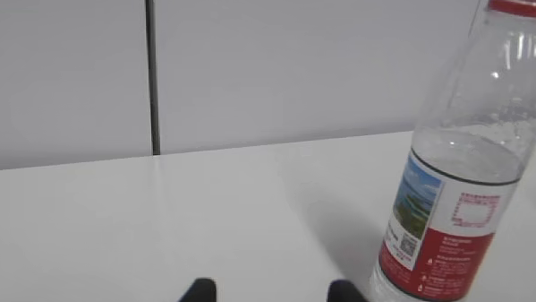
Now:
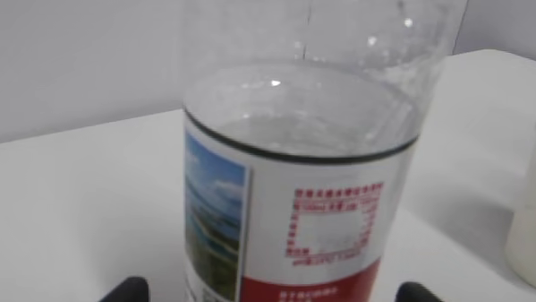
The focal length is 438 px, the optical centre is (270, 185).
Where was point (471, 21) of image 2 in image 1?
out of view
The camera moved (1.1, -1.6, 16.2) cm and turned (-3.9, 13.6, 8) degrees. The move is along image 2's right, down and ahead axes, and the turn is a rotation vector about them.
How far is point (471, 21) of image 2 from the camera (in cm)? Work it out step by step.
Same point in image 1: out of view, so can't triangulate
Depth ≈ 79.5 cm
